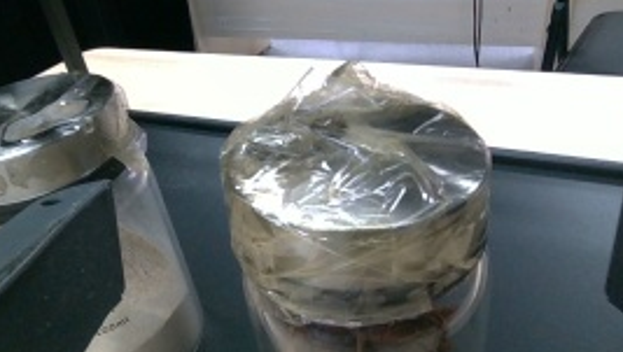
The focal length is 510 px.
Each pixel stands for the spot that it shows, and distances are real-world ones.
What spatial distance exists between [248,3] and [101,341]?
1.904 metres

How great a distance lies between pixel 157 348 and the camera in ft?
0.773

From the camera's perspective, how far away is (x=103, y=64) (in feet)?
2.182

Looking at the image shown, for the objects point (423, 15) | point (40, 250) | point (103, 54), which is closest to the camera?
point (40, 250)

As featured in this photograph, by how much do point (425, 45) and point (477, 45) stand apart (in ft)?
0.568

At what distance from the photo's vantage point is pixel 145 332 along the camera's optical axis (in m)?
0.228

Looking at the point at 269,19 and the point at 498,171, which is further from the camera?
the point at 269,19

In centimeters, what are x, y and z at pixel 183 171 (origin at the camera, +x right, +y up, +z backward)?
(-10.1, 0.4, -40.2)

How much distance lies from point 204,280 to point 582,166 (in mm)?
257

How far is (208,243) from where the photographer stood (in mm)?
328

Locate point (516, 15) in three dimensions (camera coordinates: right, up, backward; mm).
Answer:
(654, 513, -1597)

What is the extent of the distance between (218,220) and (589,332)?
0.227 m

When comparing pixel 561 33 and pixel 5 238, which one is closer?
pixel 5 238

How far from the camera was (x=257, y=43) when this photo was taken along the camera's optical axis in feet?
6.586

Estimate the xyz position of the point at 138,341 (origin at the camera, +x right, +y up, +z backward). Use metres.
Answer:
(-0.077, -0.074, -0.228)

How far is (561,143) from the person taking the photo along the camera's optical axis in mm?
397

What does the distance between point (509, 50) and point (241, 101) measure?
1377mm

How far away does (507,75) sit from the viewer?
20.02 inches

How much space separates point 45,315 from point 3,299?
1.1 cm

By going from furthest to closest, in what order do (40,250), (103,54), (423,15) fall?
1. (423,15)
2. (103,54)
3. (40,250)

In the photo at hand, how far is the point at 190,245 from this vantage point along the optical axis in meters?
0.329

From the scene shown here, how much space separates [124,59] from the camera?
67.5 centimetres

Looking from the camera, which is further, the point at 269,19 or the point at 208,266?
the point at 269,19
